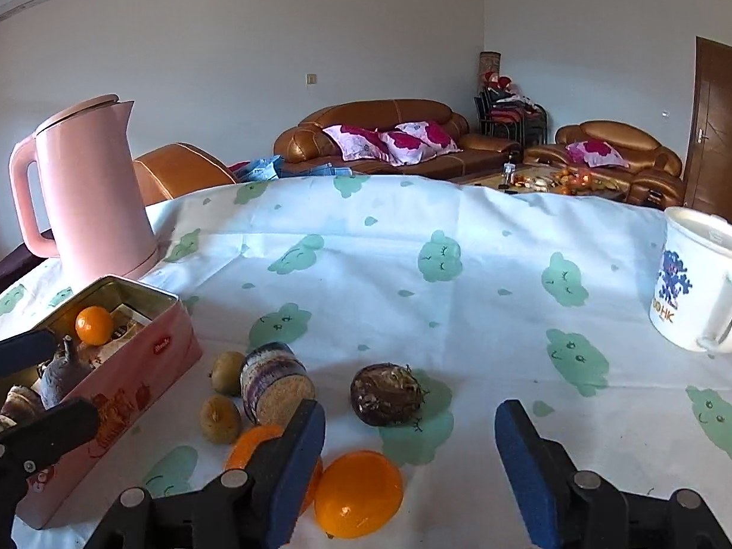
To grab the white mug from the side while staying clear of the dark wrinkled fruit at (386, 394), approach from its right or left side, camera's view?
Right.
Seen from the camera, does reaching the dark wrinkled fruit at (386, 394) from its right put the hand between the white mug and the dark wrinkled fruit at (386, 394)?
Yes.
